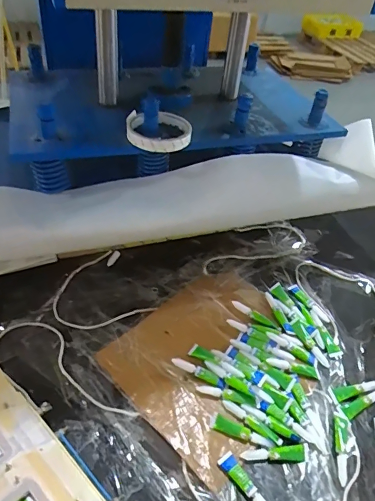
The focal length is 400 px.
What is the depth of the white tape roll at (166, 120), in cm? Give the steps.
Opposite edges: (126, 131), (191, 134)
Physical size ≈ 9.1 cm
Size in the image = sqrt((191 - 126)^2 + (134 - 131)^2) = 65 px
Distance from the camera = focal length * physical size / size in the image = 400 * 9.1 / 65 = 56.0 cm
